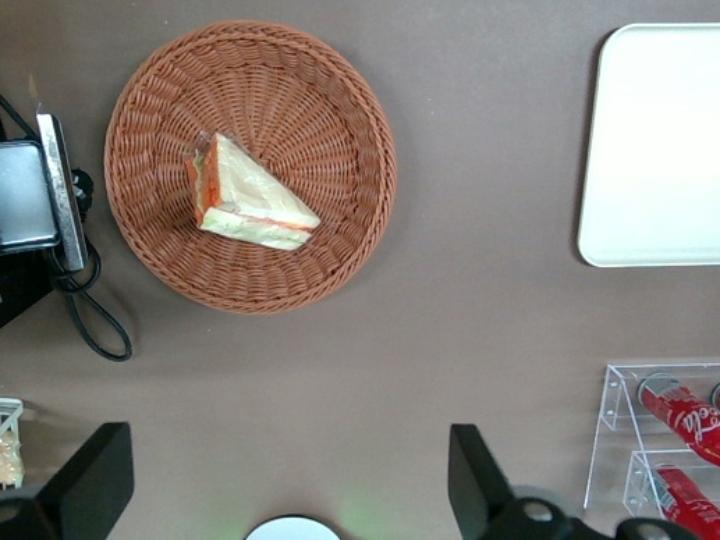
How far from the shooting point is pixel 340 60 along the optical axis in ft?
1.656

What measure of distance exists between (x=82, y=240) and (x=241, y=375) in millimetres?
249

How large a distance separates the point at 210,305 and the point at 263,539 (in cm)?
33.4

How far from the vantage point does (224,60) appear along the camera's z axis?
1.728 feet

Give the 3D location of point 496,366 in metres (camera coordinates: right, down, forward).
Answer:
(0.170, 0.121, 0.686)

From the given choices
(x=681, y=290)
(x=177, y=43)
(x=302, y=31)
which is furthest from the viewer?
(x=681, y=290)

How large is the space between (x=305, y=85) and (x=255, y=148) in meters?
0.083

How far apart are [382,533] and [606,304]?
0.428 meters

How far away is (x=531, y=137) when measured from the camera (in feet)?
1.965

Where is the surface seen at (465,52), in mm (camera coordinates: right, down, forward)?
(110, -229, 566)

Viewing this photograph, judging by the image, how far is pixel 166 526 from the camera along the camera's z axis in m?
0.725

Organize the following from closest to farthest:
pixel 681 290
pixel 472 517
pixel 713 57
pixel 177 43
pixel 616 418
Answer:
pixel 472 517
pixel 177 43
pixel 713 57
pixel 681 290
pixel 616 418

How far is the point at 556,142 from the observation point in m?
0.603

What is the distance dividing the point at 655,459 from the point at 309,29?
69.6cm

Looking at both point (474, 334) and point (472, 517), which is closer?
point (472, 517)

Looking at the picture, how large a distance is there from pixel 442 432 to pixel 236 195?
421 millimetres

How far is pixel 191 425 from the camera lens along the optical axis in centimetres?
68.0

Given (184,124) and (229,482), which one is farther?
(229,482)

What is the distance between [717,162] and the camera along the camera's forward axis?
621 millimetres

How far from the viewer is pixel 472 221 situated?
0.625 meters

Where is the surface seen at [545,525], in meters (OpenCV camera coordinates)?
(0.034, 0.047, 0.102)

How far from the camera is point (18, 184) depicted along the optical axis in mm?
513
